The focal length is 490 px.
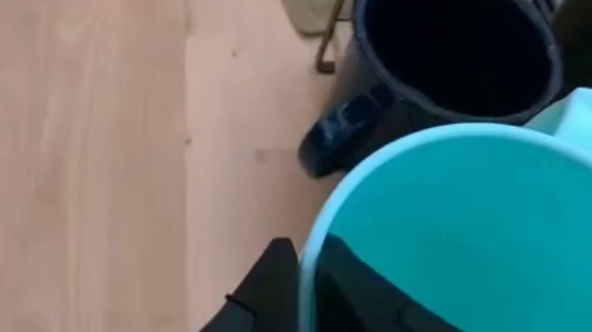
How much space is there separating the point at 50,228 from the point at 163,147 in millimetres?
87

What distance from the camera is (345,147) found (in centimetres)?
23.0

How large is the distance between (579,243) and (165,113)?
0.880ft

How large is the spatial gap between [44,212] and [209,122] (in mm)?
121

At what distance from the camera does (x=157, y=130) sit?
1.066ft

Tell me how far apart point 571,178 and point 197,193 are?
0.763ft

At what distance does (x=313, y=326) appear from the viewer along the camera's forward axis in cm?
9.1

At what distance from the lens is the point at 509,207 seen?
0.126 metres

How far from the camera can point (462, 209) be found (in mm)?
128

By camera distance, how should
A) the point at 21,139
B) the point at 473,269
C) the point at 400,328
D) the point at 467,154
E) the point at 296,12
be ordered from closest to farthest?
1. the point at 400,328
2. the point at 467,154
3. the point at 473,269
4. the point at 21,139
5. the point at 296,12

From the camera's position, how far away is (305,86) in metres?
0.369

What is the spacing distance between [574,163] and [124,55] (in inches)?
12.20

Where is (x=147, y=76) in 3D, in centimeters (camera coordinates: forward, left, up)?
(34.3, 10.7, 6.4)

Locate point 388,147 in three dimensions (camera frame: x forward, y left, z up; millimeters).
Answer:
(105, -19, 4)

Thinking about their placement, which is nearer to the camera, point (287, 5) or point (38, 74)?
point (38, 74)

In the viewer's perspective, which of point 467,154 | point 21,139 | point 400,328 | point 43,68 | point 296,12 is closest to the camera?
point 400,328

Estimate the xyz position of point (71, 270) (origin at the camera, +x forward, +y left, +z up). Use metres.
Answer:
(0.271, 0.130, -0.061)

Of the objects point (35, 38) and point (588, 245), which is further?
point (35, 38)

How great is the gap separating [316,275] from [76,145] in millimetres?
264

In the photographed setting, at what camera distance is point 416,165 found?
113mm

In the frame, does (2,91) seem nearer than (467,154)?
No

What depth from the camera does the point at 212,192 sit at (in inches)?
12.31

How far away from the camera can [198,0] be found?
0.386 metres
